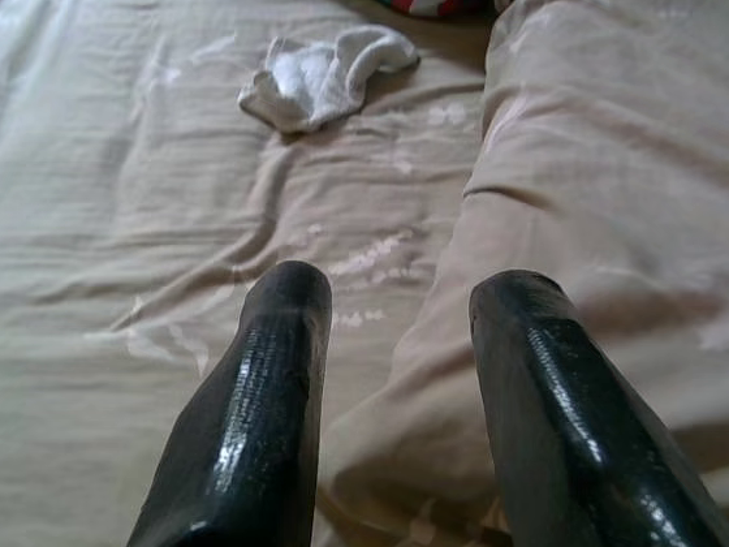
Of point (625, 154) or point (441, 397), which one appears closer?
point (441, 397)

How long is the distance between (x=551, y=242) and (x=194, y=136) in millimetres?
404

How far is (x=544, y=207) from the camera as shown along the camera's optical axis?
32.7cm

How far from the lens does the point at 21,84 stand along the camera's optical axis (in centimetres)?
60.8

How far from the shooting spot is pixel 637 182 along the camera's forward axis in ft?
1.12

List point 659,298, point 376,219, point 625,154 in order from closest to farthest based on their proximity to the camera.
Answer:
point 659,298
point 625,154
point 376,219

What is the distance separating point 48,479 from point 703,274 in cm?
41.0

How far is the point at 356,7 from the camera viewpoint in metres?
0.70

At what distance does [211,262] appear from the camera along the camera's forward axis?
448mm

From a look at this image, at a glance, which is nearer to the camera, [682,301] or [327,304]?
[327,304]

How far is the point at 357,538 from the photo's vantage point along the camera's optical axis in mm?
279

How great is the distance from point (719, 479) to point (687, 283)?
10.2cm

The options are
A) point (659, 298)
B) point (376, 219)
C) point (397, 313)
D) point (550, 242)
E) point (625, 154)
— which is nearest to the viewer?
point (659, 298)

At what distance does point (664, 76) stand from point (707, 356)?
0.27m

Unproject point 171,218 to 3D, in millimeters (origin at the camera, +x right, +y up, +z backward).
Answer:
(-180, 52, -482)

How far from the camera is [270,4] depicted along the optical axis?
0.71m

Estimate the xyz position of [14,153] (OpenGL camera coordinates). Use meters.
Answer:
(-0.365, 0.126, -0.535)

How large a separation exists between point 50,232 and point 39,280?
0.186 ft

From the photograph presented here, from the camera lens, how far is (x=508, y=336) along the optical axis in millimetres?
82

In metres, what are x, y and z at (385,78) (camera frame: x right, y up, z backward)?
(0.024, 0.230, -0.611)

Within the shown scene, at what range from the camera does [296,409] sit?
0.203 ft

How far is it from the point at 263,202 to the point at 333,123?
5.34 inches
